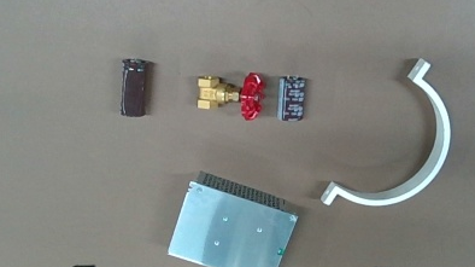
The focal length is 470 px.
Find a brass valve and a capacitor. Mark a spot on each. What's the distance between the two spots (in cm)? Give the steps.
Brass valve: at (230, 96), depth ~ 51.7 cm
Capacitor: at (134, 87), depth ~ 51.9 cm
Gap across the image ~ 10.8 cm
Depth gap = 51.9 - 51.7 = 0.2 cm
Total distance = sqrt(gap across the image**2 + depth gap**2) = sqrt(10.8**2 + 0.2**2) = 10.8 cm
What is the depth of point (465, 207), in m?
0.574
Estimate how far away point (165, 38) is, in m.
0.530
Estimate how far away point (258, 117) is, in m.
0.551
